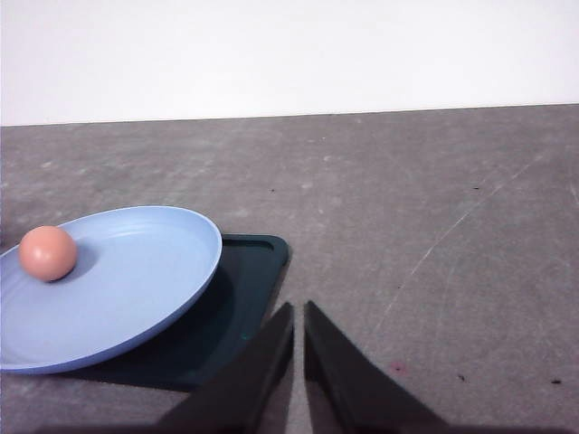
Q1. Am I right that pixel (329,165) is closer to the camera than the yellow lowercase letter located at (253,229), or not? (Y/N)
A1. can't see any yellow lowercase letter

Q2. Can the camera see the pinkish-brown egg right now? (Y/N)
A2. Y

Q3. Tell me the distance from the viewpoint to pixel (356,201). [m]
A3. roughly 0.441 metres

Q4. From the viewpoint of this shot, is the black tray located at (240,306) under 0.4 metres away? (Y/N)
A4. Y

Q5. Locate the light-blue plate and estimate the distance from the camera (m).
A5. (137,281), 0.340 metres

